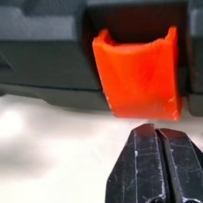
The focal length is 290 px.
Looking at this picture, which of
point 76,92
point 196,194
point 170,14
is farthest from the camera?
point 76,92

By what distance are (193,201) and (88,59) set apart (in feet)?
0.210

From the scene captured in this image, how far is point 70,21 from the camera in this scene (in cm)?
10.1

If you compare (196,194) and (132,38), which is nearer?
(196,194)

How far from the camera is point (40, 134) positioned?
15.5 cm

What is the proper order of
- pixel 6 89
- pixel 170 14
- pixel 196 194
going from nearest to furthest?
pixel 196 194
pixel 170 14
pixel 6 89

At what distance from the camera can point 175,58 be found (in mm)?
94

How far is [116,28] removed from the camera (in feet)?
0.336

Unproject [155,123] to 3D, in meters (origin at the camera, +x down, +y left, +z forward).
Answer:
(0.011, -0.027, 0.140)

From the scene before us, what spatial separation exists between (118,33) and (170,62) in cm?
2.3

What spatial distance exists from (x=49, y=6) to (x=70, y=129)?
6.5cm

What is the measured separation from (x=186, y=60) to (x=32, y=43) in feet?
0.181

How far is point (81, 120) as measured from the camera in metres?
0.152

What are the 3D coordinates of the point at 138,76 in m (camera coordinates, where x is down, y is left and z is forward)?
(-0.009, -0.013, 0.098)

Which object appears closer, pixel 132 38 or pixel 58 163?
pixel 132 38

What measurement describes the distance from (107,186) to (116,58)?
4.5 cm

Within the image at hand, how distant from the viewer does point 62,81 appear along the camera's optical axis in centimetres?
12.3

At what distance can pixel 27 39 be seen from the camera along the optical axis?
0.108 meters

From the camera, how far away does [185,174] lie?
2.72 inches

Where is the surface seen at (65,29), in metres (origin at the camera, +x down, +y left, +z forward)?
(-0.024, 0.012, 0.101)

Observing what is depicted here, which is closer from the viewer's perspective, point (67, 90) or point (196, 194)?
point (196, 194)

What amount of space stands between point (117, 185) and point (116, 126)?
75 millimetres

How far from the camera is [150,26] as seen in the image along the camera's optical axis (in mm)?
98
